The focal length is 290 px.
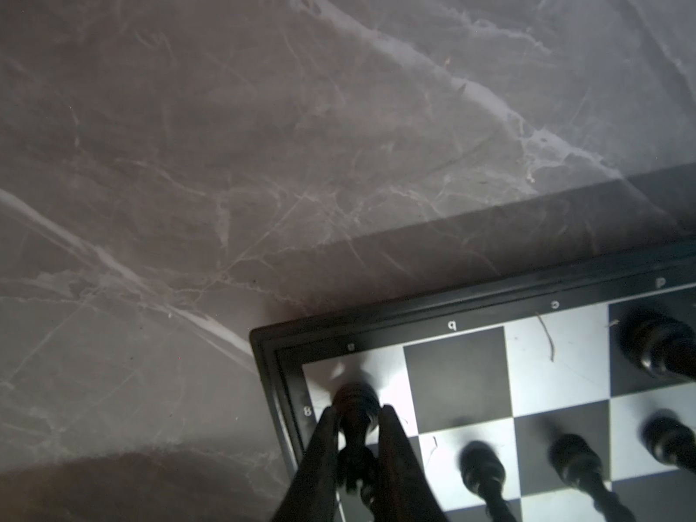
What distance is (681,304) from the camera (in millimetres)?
95

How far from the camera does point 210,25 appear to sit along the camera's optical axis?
0.10m

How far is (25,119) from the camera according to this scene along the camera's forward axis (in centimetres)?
10.9

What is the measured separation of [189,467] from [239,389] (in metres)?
0.05

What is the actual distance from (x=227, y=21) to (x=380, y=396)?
0.13m

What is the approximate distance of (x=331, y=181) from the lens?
0.11 meters

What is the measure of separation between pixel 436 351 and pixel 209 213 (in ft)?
0.32

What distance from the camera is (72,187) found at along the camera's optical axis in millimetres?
114

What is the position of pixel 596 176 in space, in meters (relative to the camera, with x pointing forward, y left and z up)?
(0.106, -0.094, 0.030)

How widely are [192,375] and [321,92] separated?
0.396ft

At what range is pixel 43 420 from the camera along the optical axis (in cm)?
13.8

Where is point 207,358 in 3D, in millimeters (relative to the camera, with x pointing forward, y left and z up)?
(129, 60, -39)

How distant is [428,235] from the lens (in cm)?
11.3

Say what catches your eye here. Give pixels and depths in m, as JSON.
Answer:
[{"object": "chessboard", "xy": [457, 379], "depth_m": 0.104}]

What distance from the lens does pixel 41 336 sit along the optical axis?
129 mm

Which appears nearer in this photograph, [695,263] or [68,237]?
[695,263]
